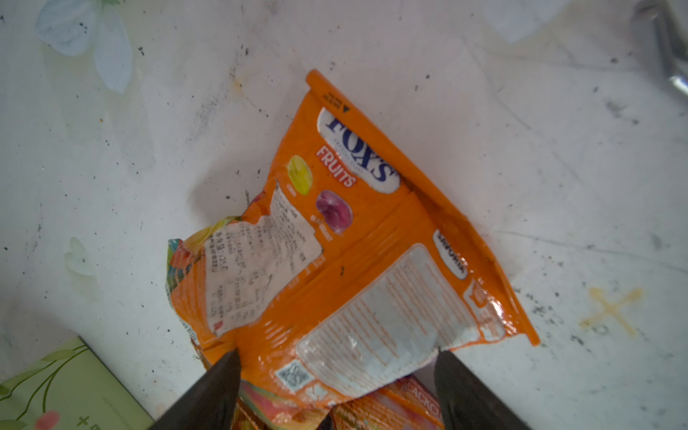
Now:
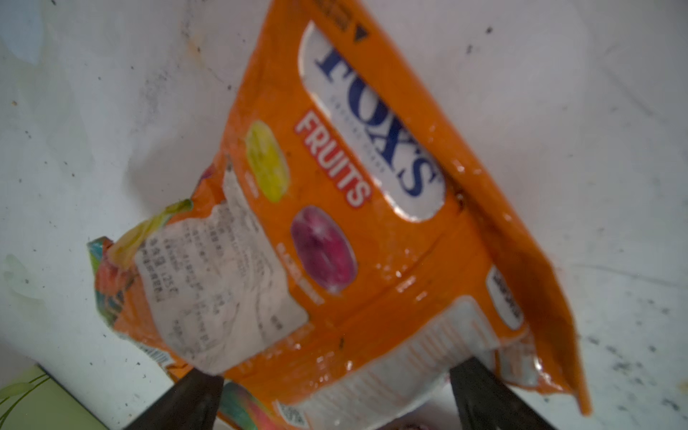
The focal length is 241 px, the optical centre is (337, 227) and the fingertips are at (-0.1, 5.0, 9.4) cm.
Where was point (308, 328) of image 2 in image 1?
[321, 259]
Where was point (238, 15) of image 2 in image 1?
[269, 64]
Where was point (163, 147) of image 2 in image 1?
[210, 150]
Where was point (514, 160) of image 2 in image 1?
[449, 158]
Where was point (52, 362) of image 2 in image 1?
[93, 334]
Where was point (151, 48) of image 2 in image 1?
[208, 84]
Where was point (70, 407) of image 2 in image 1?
[103, 374]
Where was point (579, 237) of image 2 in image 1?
[496, 211]
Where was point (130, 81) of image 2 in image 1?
[190, 105]
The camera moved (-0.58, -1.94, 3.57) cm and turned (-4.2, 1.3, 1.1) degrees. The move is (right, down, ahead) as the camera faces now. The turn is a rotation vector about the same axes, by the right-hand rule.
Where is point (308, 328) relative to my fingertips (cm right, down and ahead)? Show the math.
In image 1: (321, 259)
Lens distortion: small
With the camera's turn undone = (321, 259) rotated by (4.2, -1.3, -1.1) degrees = (316, 242)
Shift in y = 242 − 328 = -86 px
Pixels from centre = 242 − 227 = 15 px
Depth = (focal length × move down − pixels from centre × move ahead) / shift = (241 × (-1.94) − 15 × 3.57) / (-86) = (-467.54 − 53.55) / (-86) = -521.09 / (-86) = 6.1 cm
Right of the camera = (x − centre x) × depth / focal length = (308 − 337) × 6.1 / 241 = -0.7 cm
Down from the camera = (y − centre y) × depth / focal length = (328 − 227) × 6.1 / 241 = 2.6 cm
From the fingertips = (right, down, depth) − fingertips = (-0.7, 2.6, 6.1) − (-0.1, 5.0, 9.4) = (-0.6, -2.4, -3.3) cm
Between the fingers? no
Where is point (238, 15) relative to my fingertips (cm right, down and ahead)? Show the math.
In image 1: (269, 64)
Lens distortion: small, but non-square pixels can throw off triangulation
Depth ≈ 8.3 cm
Right of the camera ≈ -3.4 cm
Down from the camera ≈ -6.8 cm
From the fingertips = (right, down, depth) − fingertips = (-3.4, -6.8, 8.3) − (-0.1, 5.0, 9.4) = (-3.3, -11.8, -1.1) cm
Between the fingers? no
